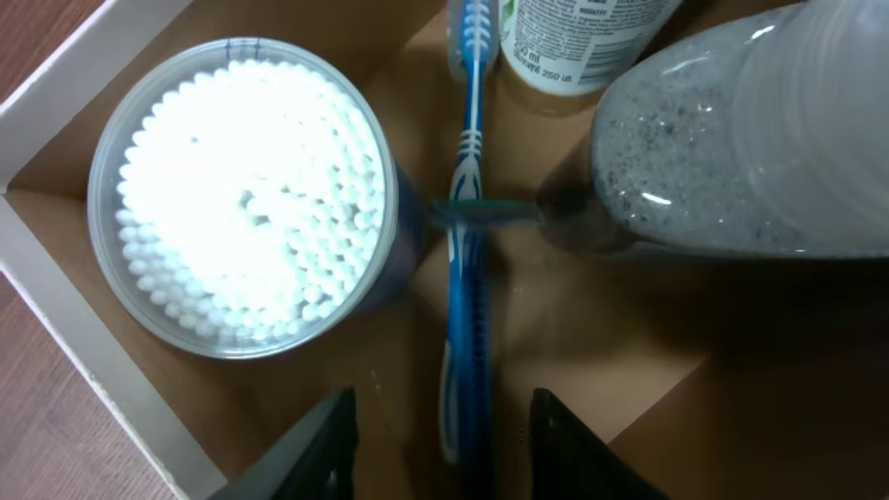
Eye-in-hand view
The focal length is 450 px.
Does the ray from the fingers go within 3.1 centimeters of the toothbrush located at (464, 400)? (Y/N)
N
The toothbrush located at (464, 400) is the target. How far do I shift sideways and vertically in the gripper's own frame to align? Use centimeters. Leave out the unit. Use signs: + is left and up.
-0.8, -5.7
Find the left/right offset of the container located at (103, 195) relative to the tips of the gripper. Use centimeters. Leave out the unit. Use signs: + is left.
8.9
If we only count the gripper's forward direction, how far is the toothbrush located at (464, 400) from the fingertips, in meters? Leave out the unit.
0.061
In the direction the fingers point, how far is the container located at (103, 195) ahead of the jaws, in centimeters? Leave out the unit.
4.0
